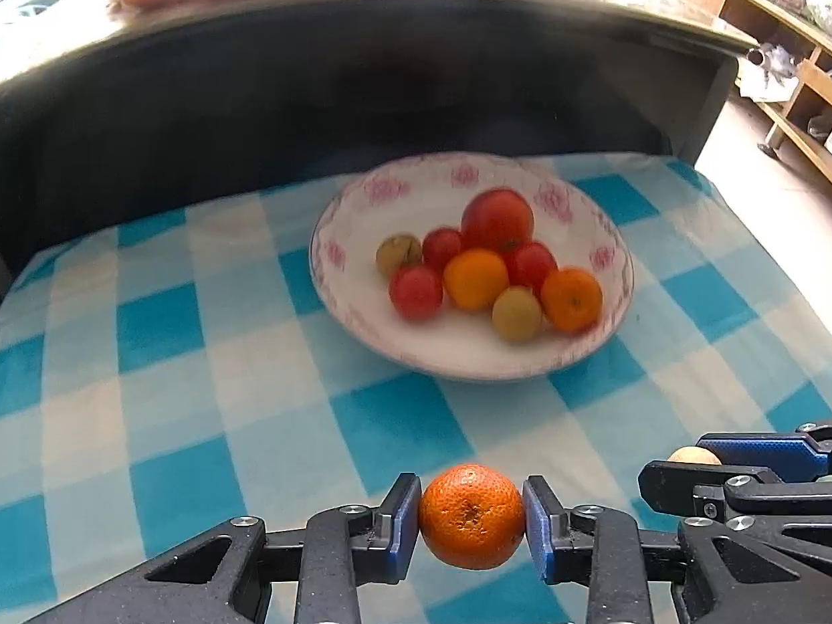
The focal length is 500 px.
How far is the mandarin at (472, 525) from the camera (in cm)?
14.5
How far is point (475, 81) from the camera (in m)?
0.300
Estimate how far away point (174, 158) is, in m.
0.266
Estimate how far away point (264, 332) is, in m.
0.257
